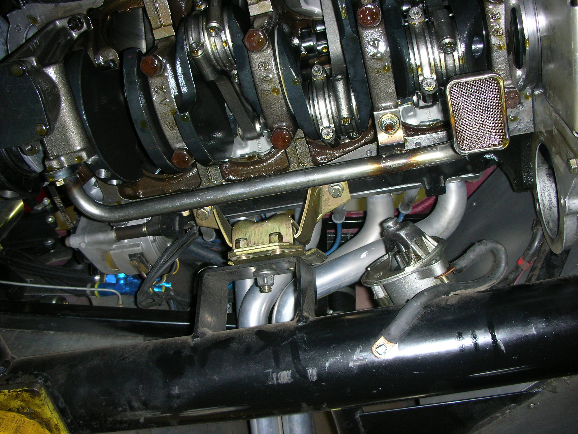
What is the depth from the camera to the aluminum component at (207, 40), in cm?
62.2
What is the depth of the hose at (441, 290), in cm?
64.5
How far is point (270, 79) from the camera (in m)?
0.591
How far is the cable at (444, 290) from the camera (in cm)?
64.5
